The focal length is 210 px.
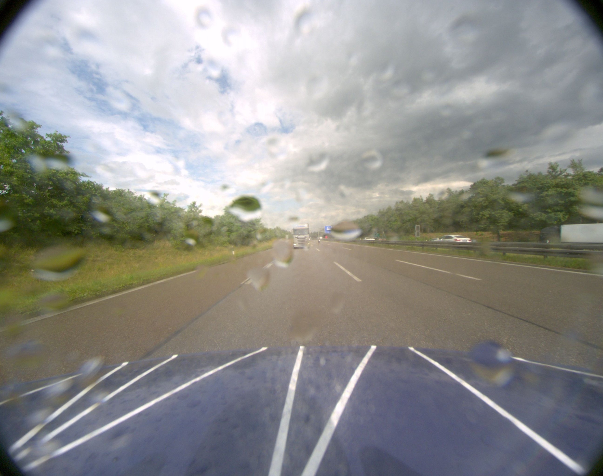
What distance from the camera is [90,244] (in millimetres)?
14196

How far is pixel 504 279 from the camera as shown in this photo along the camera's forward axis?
7167mm

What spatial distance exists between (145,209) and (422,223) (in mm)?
82330

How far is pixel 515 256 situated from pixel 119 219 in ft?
85.3

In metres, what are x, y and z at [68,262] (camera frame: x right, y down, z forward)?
(-12.86, 1.21, 11.62)

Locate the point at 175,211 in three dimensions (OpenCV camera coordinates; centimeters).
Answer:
(-1552, -353, 2594)

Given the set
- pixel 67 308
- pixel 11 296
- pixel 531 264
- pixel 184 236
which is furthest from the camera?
pixel 184 236

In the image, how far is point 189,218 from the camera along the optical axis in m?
26.5

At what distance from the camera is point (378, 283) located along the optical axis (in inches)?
289

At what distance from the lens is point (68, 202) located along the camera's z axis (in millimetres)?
13009

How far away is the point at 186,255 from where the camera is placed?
21.8 metres

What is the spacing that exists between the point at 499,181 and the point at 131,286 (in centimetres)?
6911

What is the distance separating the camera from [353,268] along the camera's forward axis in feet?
35.2

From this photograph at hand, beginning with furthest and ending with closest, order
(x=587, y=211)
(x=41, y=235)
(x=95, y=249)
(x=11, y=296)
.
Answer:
(x=587, y=211), (x=95, y=249), (x=41, y=235), (x=11, y=296)

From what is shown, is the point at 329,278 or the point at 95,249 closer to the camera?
the point at 329,278

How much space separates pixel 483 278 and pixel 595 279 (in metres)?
3.10

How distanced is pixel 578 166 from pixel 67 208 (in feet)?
254

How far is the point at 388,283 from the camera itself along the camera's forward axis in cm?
726

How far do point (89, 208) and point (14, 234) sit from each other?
14.9ft

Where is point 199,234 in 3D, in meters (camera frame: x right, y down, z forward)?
(-12.75, -0.68, 26.29)

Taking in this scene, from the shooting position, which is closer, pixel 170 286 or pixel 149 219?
pixel 170 286

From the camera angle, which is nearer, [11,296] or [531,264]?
[11,296]

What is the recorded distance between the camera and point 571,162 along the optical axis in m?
44.2
